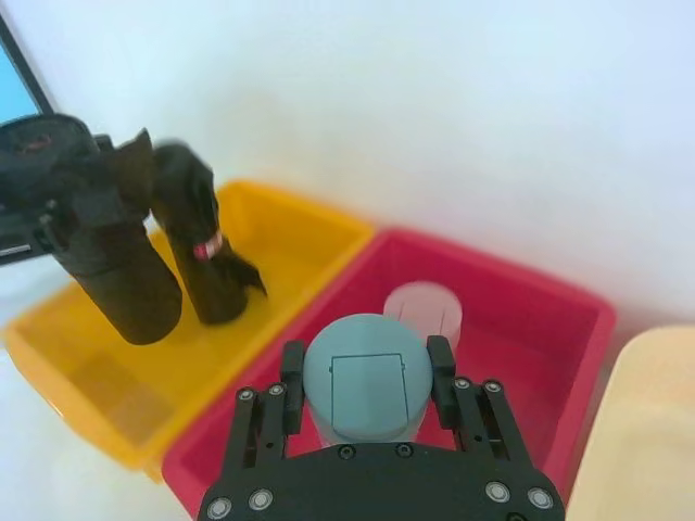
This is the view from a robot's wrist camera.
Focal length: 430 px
**Quick one: depth of the spot at (254, 183)? Reply in plain English.**
Around 44.0 centimeters.

**How far off is the spot at (74, 437) from whoever took this picture? Reply in plain English.**
The spot at (74, 437) sits about 32.6 centimeters away.

**camera to the spot at (354, 326) longer than camera to the spot at (108, 382)? Answer yes or no.**
No

**Which has more distance from the camera: the spot at (258, 307) or the spot at (528, 93)? Reply in plain English.**
The spot at (258, 307) is more distant.

